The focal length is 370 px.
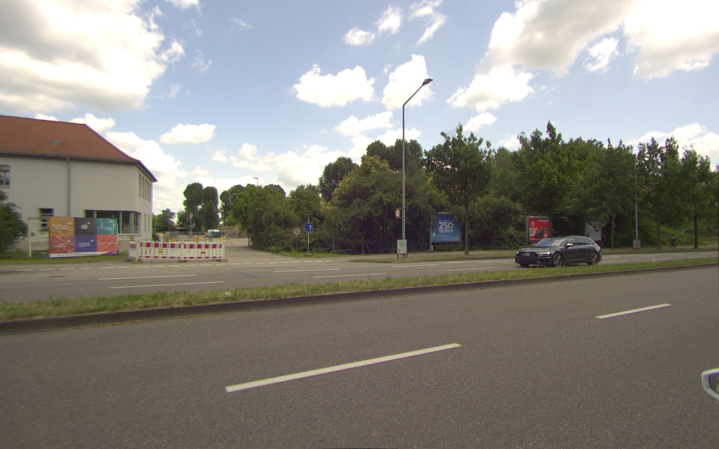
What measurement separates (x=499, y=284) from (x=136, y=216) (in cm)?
4006

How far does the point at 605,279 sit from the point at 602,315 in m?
5.25

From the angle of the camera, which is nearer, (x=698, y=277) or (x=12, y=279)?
(x=12, y=279)

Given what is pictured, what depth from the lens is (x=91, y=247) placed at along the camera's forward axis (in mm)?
25305

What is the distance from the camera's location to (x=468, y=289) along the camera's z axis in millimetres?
8523

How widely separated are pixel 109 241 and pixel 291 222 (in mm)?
15633

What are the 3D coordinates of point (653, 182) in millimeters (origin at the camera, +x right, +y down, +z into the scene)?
(31575, -4697, 39933)

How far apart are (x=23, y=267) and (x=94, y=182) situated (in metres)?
22.8

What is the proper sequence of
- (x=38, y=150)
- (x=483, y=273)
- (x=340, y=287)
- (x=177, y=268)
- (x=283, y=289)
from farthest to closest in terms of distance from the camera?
(x=38, y=150) > (x=177, y=268) > (x=483, y=273) > (x=340, y=287) > (x=283, y=289)

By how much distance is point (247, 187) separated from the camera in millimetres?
49082

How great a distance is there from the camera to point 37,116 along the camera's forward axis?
1477 inches

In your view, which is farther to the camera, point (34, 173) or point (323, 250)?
point (34, 173)

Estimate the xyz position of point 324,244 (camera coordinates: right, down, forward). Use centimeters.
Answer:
(-336, 146, 3322)

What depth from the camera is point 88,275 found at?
40.6 ft

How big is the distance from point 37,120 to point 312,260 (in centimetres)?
3638

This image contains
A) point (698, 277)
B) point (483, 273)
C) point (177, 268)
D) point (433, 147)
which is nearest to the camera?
point (483, 273)

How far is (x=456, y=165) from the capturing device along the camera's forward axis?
2812 centimetres

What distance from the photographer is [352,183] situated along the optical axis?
33.4 meters

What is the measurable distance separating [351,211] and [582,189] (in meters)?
23.9

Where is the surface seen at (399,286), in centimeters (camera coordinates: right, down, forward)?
(82, 125, 809)

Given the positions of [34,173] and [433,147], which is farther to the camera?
[34,173]

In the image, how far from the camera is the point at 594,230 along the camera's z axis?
47379 millimetres

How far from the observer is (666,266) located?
14709mm
